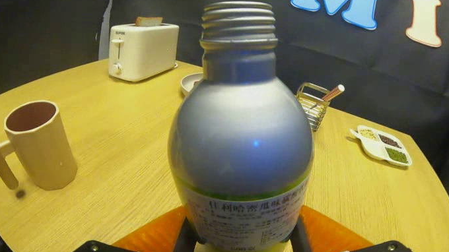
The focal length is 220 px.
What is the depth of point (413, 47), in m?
0.550
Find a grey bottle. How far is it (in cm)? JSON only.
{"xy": [241, 140], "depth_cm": 7.2}
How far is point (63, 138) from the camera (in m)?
0.204
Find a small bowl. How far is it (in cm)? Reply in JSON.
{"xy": [191, 78], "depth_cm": 58.2}
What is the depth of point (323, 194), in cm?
30.3
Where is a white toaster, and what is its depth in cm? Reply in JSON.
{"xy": [142, 45], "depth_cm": 49.9}
